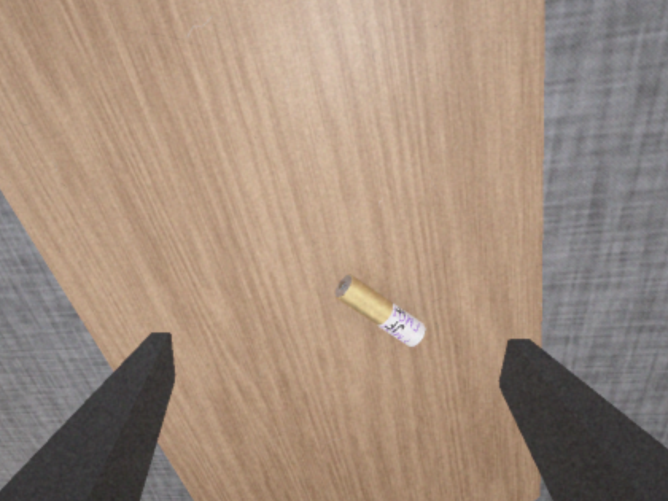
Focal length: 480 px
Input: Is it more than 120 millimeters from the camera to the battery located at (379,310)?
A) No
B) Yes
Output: B
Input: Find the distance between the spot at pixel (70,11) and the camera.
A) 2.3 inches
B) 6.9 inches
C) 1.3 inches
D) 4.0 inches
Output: B
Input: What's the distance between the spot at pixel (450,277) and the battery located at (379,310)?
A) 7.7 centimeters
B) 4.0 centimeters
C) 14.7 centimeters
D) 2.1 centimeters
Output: B
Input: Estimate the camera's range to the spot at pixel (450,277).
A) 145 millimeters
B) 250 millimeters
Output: B
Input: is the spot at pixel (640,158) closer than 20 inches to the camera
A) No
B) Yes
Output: B
